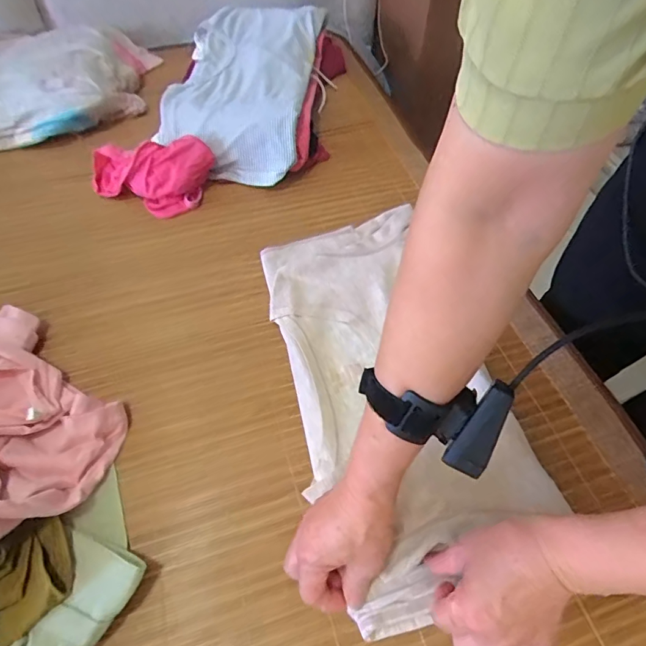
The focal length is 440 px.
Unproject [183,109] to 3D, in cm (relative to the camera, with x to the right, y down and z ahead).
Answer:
(-23.0, -35.1, 72.7)

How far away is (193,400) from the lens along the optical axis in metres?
0.501

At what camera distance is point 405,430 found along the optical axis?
12.03 inches

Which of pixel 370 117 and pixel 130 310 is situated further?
pixel 370 117

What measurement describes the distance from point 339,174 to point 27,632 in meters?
0.681

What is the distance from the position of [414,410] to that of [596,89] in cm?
20.0

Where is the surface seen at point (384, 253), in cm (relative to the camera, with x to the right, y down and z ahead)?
(8.3, -9.5, 60.1)

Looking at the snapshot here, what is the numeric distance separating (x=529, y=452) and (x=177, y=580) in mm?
355

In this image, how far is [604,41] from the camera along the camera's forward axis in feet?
0.558

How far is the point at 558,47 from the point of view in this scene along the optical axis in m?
0.175

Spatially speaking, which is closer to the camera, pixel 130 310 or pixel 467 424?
pixel 467 424

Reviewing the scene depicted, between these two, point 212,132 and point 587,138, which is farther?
point 212,132

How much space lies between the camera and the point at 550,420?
1.594 feet

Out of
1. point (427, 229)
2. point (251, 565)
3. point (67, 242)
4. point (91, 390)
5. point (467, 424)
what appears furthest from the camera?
point (67, 242)

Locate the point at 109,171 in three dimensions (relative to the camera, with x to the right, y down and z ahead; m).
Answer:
(-0.322, -0.229, 0.667)

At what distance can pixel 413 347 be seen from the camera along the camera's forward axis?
280mm

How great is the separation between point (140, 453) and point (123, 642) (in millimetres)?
163

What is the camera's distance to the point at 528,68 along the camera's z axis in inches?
7.23

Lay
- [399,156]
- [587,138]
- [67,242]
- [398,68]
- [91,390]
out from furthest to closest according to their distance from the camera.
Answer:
[398,68] > [399,156] > [67,242] > [91,390] > [587,138]

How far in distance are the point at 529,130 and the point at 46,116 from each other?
2.656 feet

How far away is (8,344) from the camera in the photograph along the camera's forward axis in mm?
508

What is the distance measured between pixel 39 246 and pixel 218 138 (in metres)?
0.307

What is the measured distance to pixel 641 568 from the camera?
0.262 m
